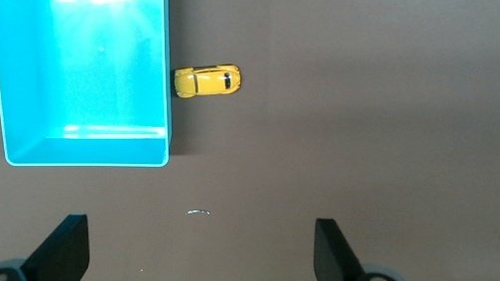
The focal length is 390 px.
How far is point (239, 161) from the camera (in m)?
0.666
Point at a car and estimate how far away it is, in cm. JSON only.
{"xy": [208, 80], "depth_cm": 60.6}
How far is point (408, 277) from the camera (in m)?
0.710
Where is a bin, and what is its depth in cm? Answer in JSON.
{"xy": [75, 65], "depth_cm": 63.3}
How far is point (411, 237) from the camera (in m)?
0.694
